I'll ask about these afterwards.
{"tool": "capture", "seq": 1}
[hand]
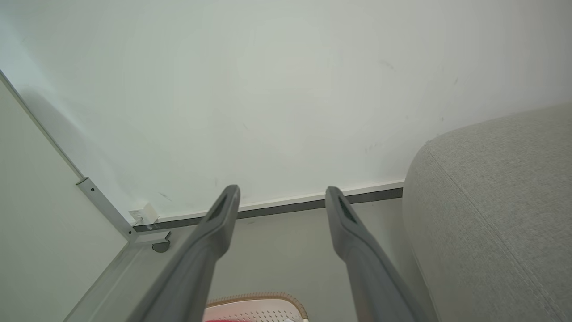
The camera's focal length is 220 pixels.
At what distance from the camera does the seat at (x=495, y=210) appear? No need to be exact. 24 centimetres
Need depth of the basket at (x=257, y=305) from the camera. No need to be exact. 47 centimetres
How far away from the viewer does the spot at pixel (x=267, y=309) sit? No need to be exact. 47 centimetres
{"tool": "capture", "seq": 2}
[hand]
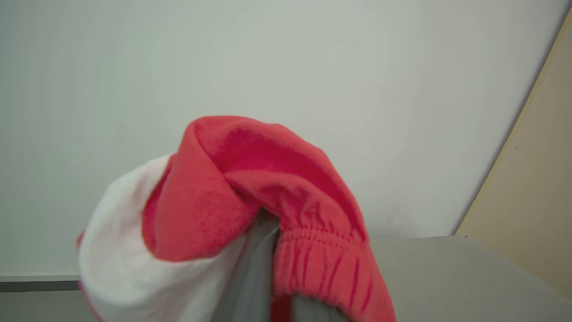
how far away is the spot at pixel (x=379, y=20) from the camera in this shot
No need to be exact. 58 centimetres
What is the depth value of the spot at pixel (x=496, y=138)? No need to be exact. 85 centimetres
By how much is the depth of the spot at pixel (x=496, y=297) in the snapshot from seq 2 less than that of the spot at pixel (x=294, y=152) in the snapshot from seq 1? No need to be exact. 30 centimetres
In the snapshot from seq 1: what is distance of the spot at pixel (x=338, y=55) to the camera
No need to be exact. 54 centimetres
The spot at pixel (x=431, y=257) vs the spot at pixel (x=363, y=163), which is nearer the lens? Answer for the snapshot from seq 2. the spot at pixel (x=431, y=257)
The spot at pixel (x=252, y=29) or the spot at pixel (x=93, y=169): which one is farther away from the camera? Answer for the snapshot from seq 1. the spot at pixel (x=93, y=169)
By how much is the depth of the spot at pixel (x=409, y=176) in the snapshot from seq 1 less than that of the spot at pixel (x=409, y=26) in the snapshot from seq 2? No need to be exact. 16 centimetres
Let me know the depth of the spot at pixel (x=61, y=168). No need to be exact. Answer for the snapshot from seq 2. 51 centimetres
